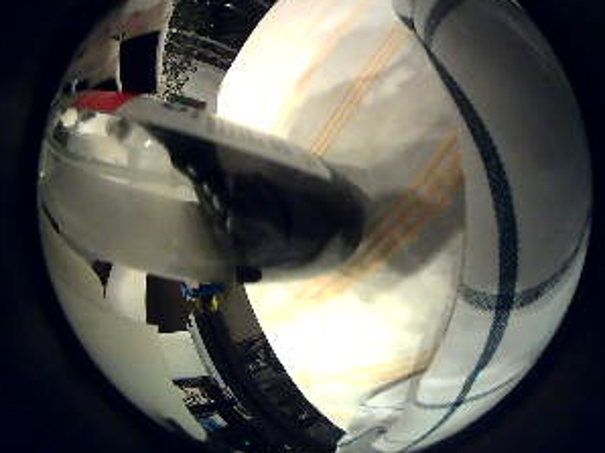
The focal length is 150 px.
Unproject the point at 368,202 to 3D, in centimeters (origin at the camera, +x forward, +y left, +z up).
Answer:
(6.5, -3.0, 1.0)

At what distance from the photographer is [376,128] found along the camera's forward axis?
0.189ft

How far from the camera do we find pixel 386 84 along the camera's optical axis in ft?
0.159

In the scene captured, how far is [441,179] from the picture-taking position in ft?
0.136

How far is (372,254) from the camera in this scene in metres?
0.066

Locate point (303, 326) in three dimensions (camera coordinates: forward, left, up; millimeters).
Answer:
(103, 0, -72)

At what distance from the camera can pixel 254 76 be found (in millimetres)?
186

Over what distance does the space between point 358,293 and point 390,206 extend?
4.5 cm

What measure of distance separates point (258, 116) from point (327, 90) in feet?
0.369

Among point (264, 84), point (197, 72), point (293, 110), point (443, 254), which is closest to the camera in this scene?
point (443, 254)

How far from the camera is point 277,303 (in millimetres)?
125

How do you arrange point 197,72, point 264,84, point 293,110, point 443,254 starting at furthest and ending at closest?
point 197,72 → point 264,84 → point 293,110 → point 443,254

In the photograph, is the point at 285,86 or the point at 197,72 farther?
the point at 197,72

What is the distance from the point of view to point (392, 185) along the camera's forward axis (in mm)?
56

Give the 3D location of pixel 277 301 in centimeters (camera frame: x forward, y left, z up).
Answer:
(12.5, 2.1, -6.3)

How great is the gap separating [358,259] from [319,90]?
0.114 meters

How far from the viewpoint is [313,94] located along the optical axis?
8.6cm

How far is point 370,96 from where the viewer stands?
56 millimetres

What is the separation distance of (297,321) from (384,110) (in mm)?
143

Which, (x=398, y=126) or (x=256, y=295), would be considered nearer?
(x=398, y=126)

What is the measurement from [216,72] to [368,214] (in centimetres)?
268.8

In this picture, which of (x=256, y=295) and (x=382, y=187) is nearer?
(x=382, y=187)
